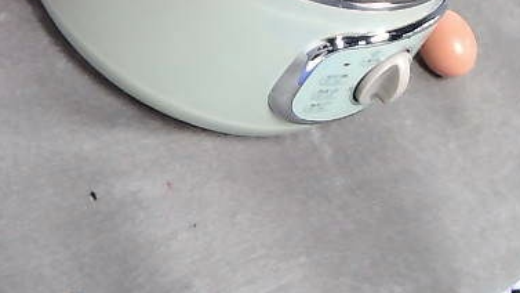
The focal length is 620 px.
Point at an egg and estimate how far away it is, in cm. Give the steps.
Pixel: (447, 51)
Edges: (436, 73), (468, 25)
Span in the image = sqrt((468 - 436)^2 + (73 - 25)^2) = 58 px
Actual span: about 4.7 cm
Distance = focal length * actual span / span in the image = 620 * 4.7 / 58 = 50.2 cm
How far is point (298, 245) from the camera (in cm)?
38.2
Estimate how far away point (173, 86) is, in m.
0.33
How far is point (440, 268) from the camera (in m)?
0.42
